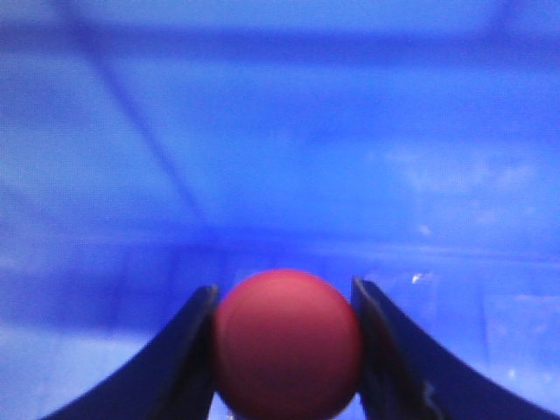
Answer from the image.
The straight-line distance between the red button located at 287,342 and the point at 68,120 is 0.078 metres.
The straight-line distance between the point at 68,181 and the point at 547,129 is 0.142 metres.
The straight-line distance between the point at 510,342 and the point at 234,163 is 0.135 metres.
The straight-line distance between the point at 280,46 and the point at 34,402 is 0.173 metres.
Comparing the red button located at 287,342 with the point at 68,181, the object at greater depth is the point at 68,181.
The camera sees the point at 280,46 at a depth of 0.083 metres.
